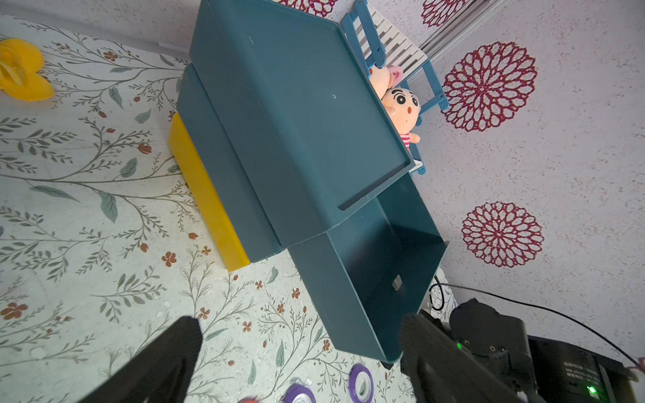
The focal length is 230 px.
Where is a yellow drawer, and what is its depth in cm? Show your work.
Position in the image: (206, 195)
Opposite edges: (171, 125), (240, 268)
Apparent span = sqrt((240 - 171)^2 + (268 - 125)^2) = 159 px
Physical span ≈ 19.3 cm
Depth = focal length * physical span / apparent span = 230 * 19.3 / 159 = 27.9 cm
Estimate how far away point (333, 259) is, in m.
0.175
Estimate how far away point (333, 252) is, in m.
0.173
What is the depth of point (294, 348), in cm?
33.9
